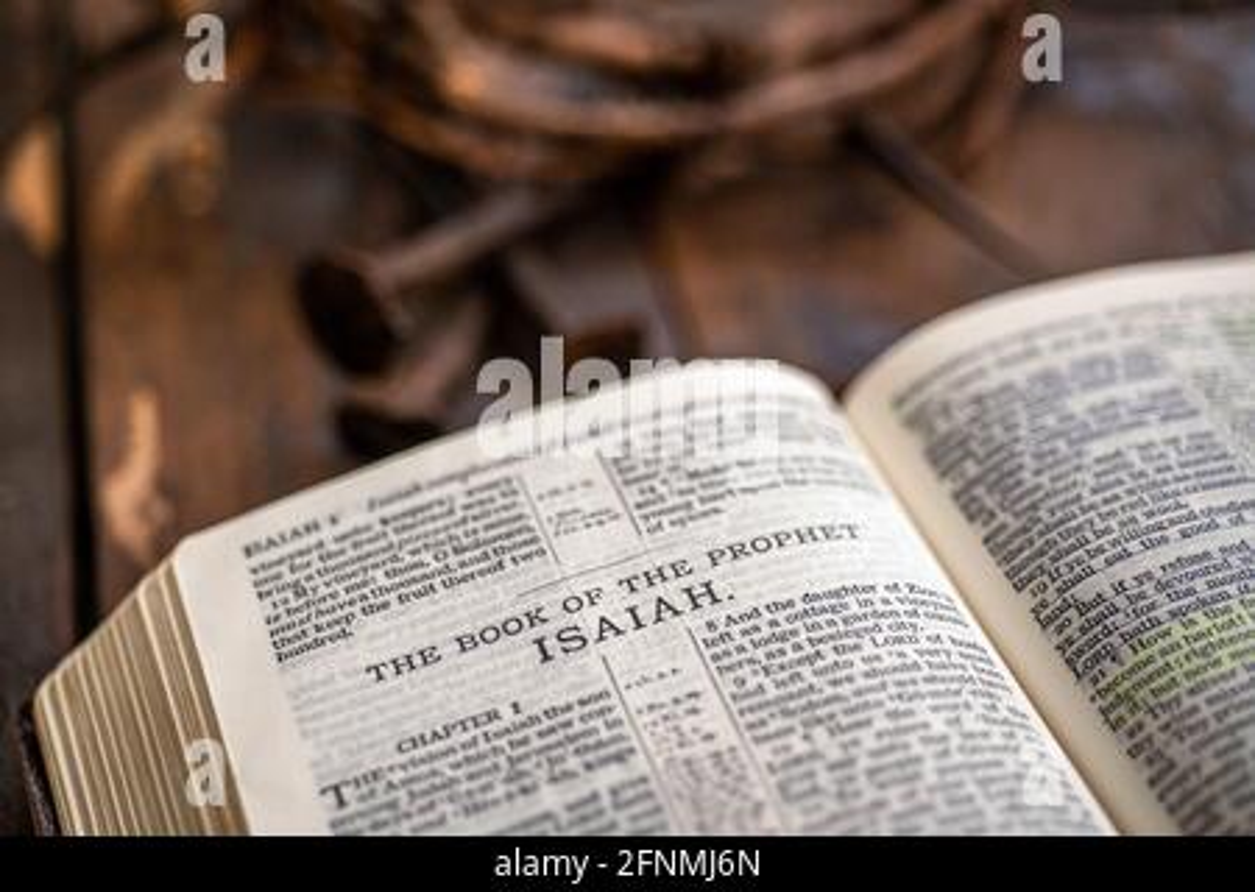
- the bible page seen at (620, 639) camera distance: 424 millimeters
